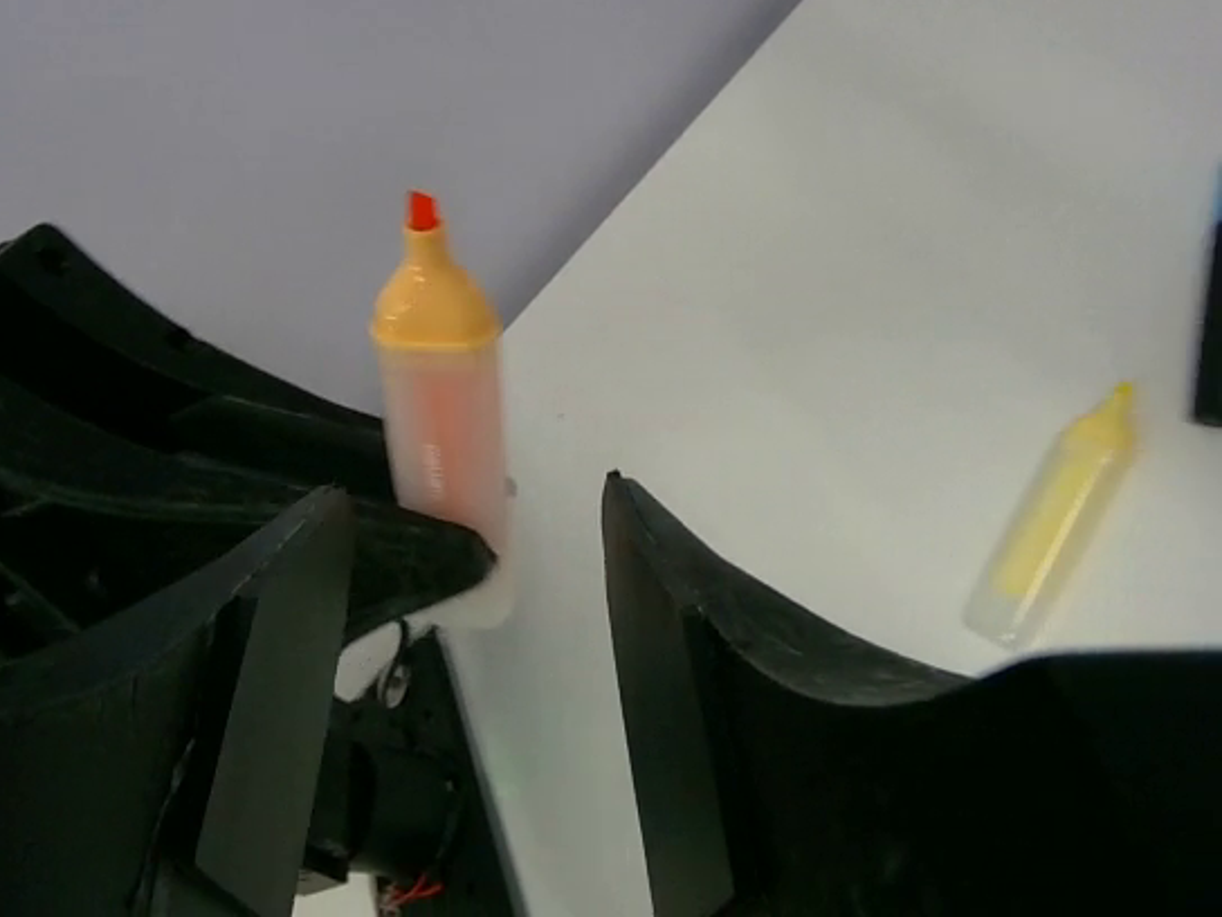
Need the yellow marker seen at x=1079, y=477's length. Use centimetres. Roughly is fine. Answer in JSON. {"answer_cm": 10}
